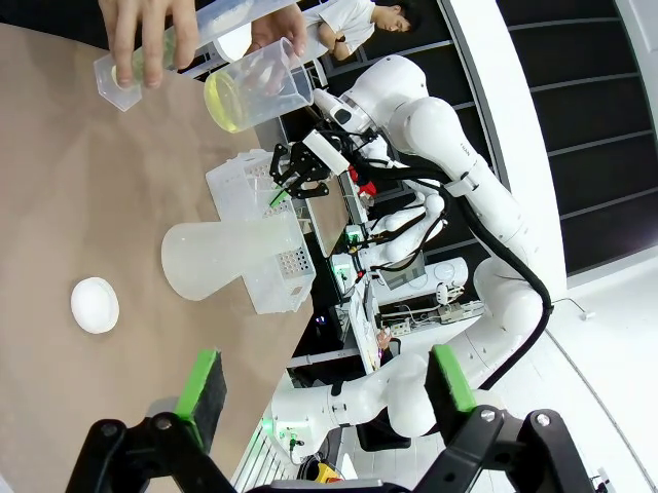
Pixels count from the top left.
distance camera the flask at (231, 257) 421 millimeters
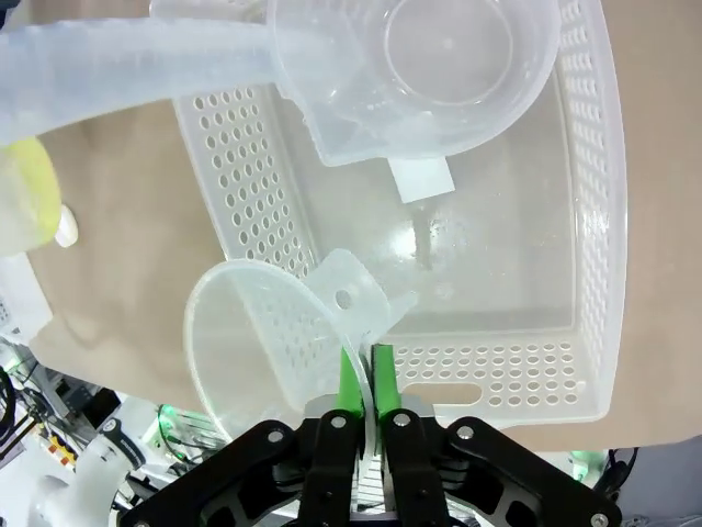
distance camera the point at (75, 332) 532 millimeters
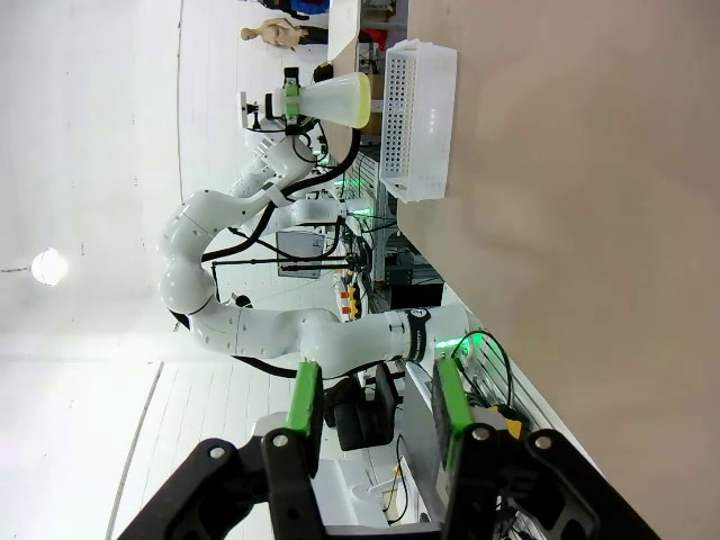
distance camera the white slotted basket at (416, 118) 641 millimeters
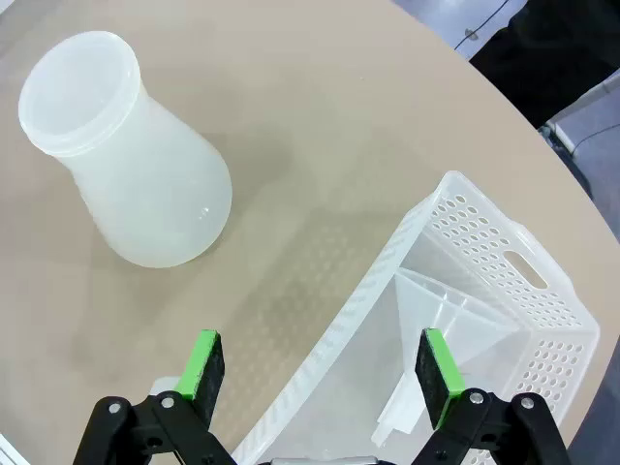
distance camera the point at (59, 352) 220 millimeters
